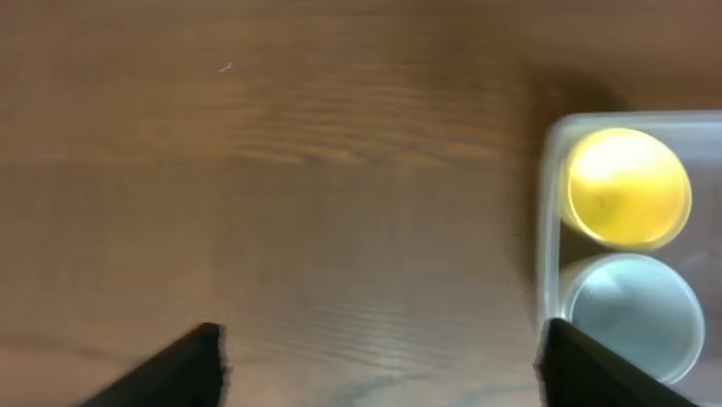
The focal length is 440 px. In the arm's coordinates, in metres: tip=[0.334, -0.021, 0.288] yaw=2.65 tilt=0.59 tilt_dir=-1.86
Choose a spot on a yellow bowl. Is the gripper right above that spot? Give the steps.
Yellow bowl: pixel (624, 184)
Where the gripper would land: (414, 268)
Error right in the image ≈ 0.162 m
Error up in the image ≈ 0.068 m
Image right, in the arm's axes = (cos(yaw), sin(yaw)) = (cos(2.65), sin(2.65)) = (-0.882, 0.472)
Image up, in the arm's axes = (-sin(yaw), cos(yaw)) = (-0.472, -0.882)
Move = error right × image right + error up × image up = 0.162 × (-0.882, 0.472) + 0.068 × (-0.472, -0.882) = (-0.175, 0.016) m
Target = tip + move = (0.334, -0.021) + (-0.175, 0.016) = (0.159, -0.005) m
Distance to move = √((-0.175)² + 0.016²) = 0.176 m
Lined up (within 0.02 m)? 0.176 ≥ 0.02, so no
